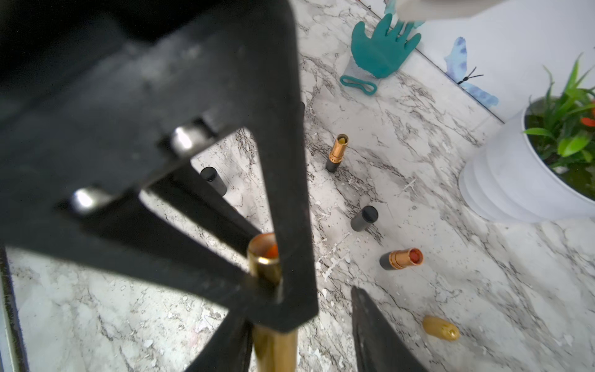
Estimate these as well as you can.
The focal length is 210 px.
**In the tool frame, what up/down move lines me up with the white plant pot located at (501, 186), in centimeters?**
down: 2.2 centimeters

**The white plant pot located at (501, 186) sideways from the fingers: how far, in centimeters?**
right: 23.3 centimeters

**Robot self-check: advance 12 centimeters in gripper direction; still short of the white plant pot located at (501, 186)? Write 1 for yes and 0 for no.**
1

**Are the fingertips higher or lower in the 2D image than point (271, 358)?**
higher

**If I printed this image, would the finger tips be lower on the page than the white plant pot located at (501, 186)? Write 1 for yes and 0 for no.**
1

